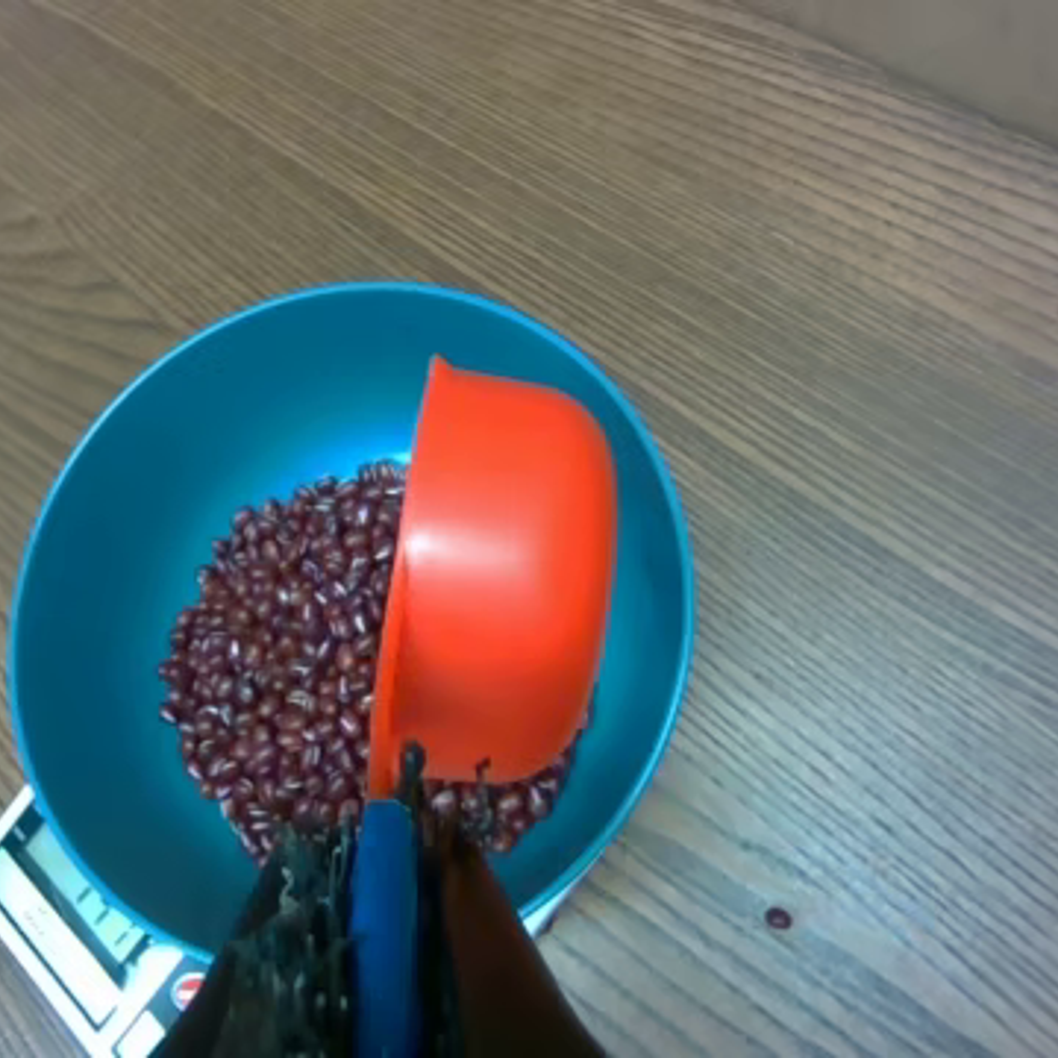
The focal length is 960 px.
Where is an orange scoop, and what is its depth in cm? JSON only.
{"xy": [492, 642], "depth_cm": 12.1}
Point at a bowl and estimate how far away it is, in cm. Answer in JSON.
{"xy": [271, 407], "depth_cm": 28.0}
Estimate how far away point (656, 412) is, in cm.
33.2
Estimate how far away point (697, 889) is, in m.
0.277
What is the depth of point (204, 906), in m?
0.223
